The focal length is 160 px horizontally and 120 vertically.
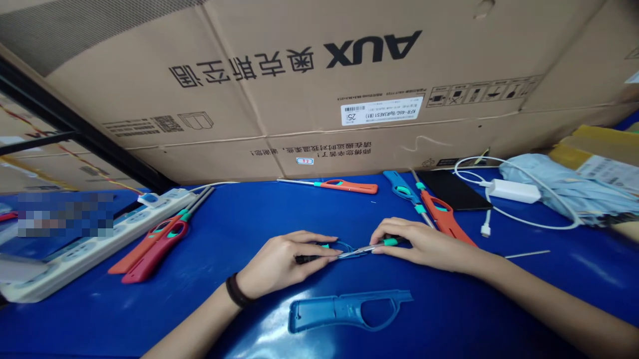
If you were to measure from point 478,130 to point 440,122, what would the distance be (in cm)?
9.6

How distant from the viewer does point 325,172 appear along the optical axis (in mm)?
456

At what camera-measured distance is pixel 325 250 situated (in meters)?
0.23

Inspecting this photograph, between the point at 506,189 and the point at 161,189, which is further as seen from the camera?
the point at 161,189

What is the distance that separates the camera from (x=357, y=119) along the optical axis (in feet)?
1.03

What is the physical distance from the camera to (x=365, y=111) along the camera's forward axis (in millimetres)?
302

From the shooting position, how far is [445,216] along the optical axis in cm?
28.6

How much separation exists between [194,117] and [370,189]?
0.42m

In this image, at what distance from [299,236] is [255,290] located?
8.6cm

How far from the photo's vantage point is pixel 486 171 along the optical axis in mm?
432

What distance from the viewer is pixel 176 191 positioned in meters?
0.42

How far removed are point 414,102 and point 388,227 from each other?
290mm

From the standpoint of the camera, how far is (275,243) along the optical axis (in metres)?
0.21

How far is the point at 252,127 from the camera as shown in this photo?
0.34 meters

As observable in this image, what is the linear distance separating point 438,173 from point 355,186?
26.6 cm

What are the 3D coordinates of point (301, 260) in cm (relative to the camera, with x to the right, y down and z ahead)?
(-3.5, 16.3, 24.4)

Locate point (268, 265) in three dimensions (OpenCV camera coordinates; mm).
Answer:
(-67, 137, 193)

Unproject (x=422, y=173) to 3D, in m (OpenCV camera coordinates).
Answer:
(0.282, -0.024, 0.461)

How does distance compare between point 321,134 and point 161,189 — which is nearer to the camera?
point 321,134

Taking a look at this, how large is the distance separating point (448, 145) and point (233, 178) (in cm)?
57.3

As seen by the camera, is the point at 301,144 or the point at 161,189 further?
the point at 161,189
